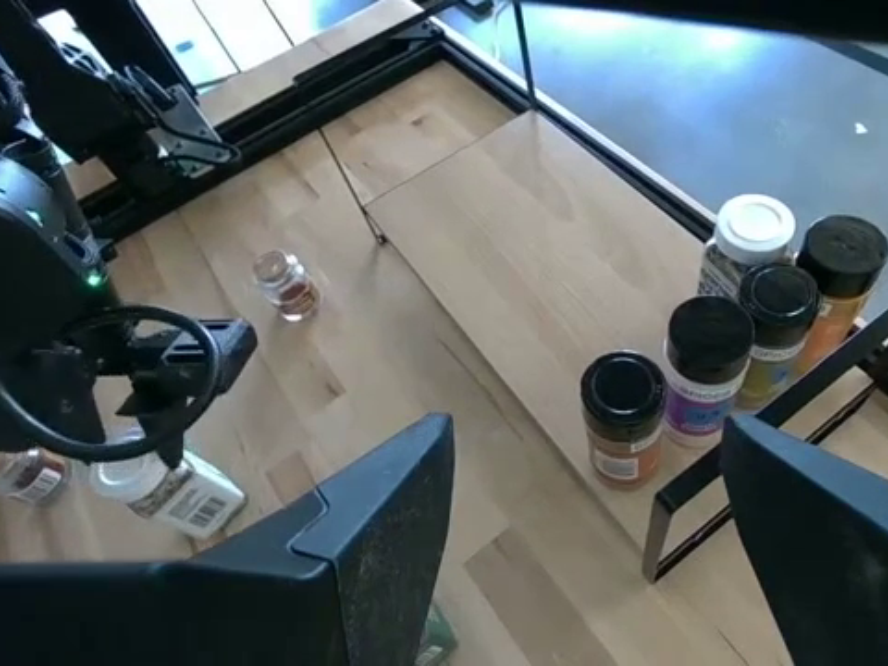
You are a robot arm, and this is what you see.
- lateral gap from the gripper to the black-lidded jar near (711,326) (m; count left as positive): -0.082
- gripper advance to level with the black-lidded jar near (711,326) (m): 0.203
- L/R of the white-lidded jar near (187,498) w.r.t. gripper: left
- remaining stroke from the fingertips to the white-lidded jar near (187,498) (m): 0.253
